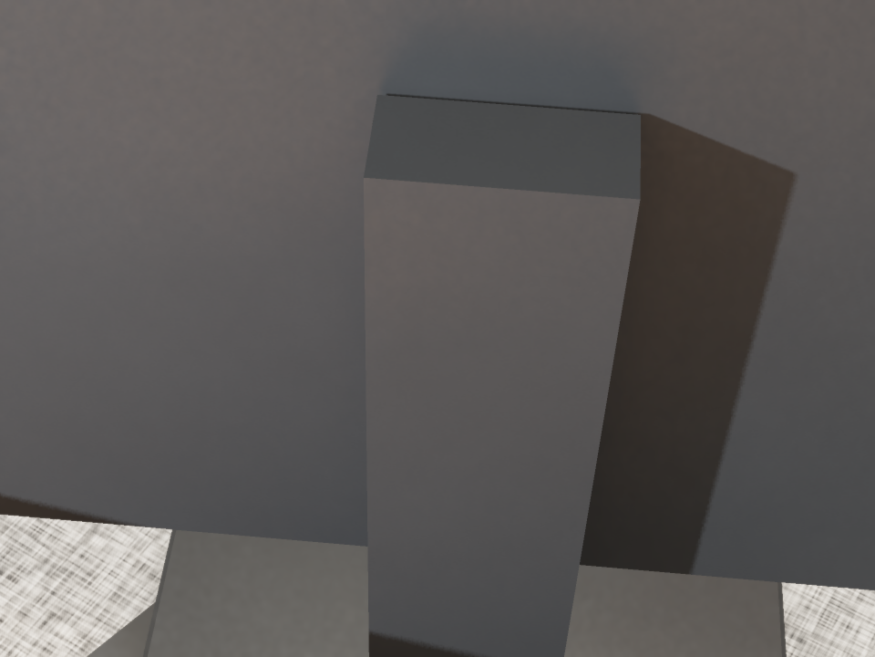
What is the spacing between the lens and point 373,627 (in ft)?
1.500

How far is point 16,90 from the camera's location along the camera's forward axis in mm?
353

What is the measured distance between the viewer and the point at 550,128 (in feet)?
1.109

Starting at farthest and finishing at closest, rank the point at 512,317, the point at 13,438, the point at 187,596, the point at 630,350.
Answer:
the point at 187,596 > the point at 13,438 > the point at 630,350 > the point at 512,317

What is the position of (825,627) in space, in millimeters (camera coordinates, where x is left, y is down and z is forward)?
(-138, 106, 586)

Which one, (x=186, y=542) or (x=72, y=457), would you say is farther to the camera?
(x=186, y=542)

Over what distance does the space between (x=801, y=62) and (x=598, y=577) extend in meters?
0.292

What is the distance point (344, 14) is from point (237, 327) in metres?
0.103

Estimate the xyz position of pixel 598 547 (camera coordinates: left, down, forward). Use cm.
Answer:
(-4.5, 6.2, 46.5)

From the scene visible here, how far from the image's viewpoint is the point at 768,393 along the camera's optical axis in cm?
40.8

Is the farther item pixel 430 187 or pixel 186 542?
pixel 186 542

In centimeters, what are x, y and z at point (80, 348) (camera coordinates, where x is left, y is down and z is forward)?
(9.1, 0.5, 41.8)

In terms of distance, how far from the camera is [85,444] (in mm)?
449

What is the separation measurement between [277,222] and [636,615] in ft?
0.842

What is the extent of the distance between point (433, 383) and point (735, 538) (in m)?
0.126

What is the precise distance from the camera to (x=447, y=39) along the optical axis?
13.10 inches

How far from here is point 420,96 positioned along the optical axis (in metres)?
0.345

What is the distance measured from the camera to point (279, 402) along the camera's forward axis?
42.8 cm

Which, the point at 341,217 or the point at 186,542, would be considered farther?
the point at 186,542

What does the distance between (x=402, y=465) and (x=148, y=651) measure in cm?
20.0

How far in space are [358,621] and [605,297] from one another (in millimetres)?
255

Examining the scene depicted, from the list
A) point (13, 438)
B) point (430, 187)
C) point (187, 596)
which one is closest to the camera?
point (430, 187)

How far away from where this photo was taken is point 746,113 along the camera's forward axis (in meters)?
0.341
